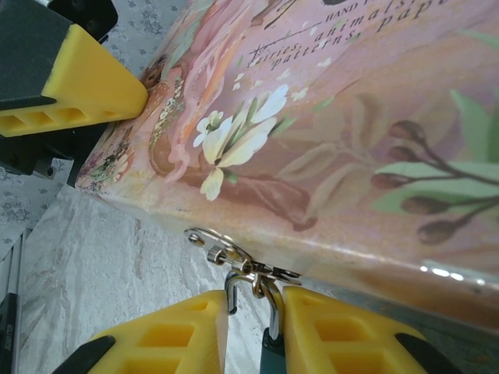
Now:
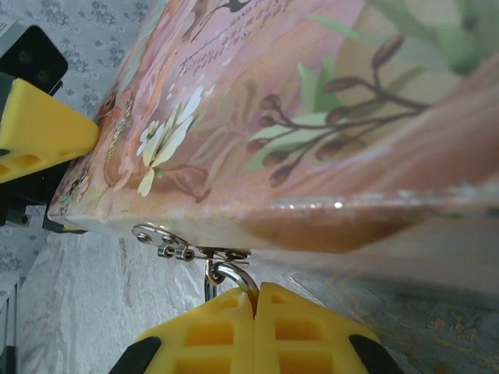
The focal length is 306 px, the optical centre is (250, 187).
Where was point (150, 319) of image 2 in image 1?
[161, 295]
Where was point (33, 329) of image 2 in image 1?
[36, 281]
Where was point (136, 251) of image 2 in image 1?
[151, 224]
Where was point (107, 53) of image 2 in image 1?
[139, 16]
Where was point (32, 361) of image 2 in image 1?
[33, 312]
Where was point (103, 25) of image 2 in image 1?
out of view
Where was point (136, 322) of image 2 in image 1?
[145, 295]
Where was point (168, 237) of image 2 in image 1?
moved
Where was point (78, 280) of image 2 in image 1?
[87, 241]
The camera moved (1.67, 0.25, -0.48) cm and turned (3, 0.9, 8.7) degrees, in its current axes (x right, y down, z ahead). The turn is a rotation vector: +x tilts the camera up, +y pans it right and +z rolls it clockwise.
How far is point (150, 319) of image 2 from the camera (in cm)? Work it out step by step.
Same point in image 1: (161, 295)
Lens distortion: small
Without the rotation = (161, 295) rotated by (-3, -0.9, -8.7) degrees = (173, 327)
Shift in x = 173 - 150 = 23 px
Pixels from centre = 173 - 250 = -77 px
Depth = (focal length * move right - pixels from centre * move ahead) / shift = (306 * 1.67 - (-77) * (-0.48)) / 23 = (511.02 - 36.96) / 23 = 474.06 / 23 = 20.6 cm
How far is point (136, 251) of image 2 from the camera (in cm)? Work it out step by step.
Same point in image 1: (151, 224)
Lens distortion: small
Without the rotation = (151, 224) rotated by (-3, -0.9, -8.7) degrees = (153, 256)
Shift in x = 153 - 136 = 17 px
Pixels from centre = 153 - 250 = -97 px
Depth = (focal length * move right - pixels from centre * move ahead) / shift = (306 * 1.67 - (-97) * (-0.48)) / 17 = (511.02 - 46.56) / 17 = 464.46 / 17 = 27.3 cm
